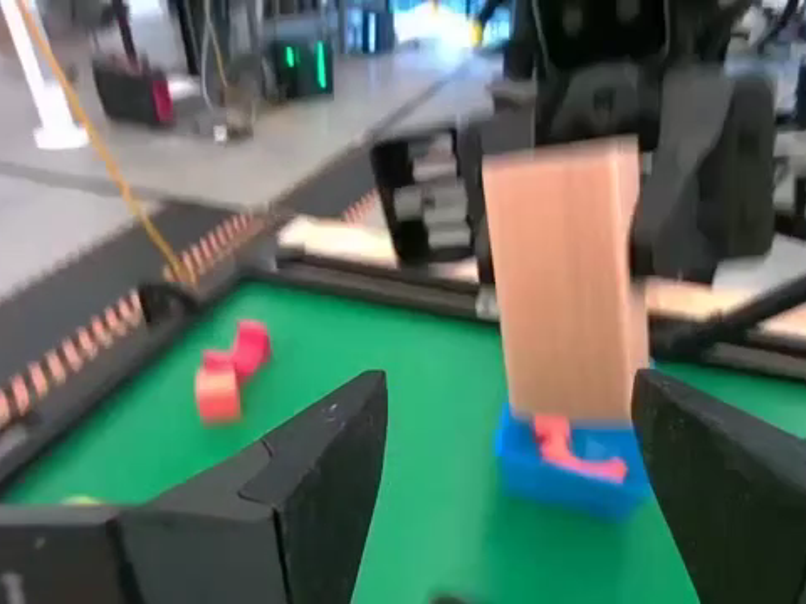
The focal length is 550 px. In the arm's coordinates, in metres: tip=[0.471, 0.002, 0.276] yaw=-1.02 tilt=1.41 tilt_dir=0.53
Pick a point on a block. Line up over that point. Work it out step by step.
Block: pixel (565, 277)
Spot straight below the gripper: below the picture
Offset right in the picture ≈ 0.012 m
Offset up in the picture ≈ 0.022 m
Picture right, in the arm's axes = (cos(yaw), sin(yaw)) = (cos(-1.02), sin(-1.02)) = (0.523, -0.852)
Picture up, in the arm's axes = (-sin(yaw), cos(yaw)) = (0.852, 0.523)
Move = offset right * picture right + offset up * picture up = 0.012 * (0.523, -0.852) + 0.022 * (0.852, 0.523) = (0.025, 0.001) m
Goal = tip + move = (0.471, 0.002) + (0.025, 0.001) = (0.496, 0.003) m
Distance to move = sqrt(0.025^2 + 0.001^2) = 0.025 m
Already lined up (within 0.02 m)? 0.025 >= 0.02, so no
